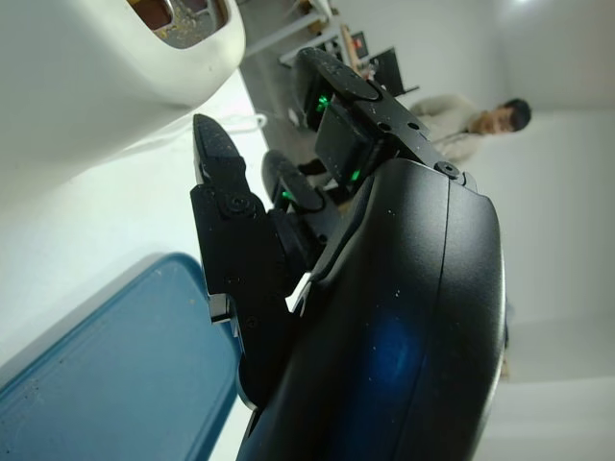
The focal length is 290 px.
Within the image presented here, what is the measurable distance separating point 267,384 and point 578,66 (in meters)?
3.723

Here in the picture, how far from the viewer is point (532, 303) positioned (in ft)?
10.017

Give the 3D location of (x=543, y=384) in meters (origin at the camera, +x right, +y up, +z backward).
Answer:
(2.448, -1.582, -2.799)

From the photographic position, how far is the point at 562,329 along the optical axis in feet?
9.854

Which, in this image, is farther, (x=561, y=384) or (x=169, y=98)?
(x=561, y=384)

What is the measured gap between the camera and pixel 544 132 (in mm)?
2658

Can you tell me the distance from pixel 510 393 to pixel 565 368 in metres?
0.573

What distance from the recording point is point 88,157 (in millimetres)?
116

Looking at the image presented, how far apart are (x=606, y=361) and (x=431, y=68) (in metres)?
3.313

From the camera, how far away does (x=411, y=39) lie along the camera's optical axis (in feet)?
9.423

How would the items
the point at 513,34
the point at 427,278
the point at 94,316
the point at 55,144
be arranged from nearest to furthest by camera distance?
1. the point at 427,278
2. the point at 55,144
3. the point at 94,316
4. the point at 513,34

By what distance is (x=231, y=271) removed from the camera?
0.078 metres

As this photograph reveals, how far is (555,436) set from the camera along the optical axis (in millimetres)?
2494

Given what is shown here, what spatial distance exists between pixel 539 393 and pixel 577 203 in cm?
188.7

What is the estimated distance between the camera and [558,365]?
281.2 cm

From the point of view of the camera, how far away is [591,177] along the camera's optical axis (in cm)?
258.0

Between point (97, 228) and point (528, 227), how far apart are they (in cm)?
359.4

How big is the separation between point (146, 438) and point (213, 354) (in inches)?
3.32

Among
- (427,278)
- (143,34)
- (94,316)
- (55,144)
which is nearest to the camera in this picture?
(427,278)

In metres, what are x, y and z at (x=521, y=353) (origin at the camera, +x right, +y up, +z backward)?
(2.412, -1.382, -3.065)

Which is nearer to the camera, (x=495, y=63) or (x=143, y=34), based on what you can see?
(x=143, y=34)

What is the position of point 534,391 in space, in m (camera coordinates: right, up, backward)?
(2.364, -1.651, -2.806)

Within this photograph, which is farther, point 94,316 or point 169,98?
point 94,316
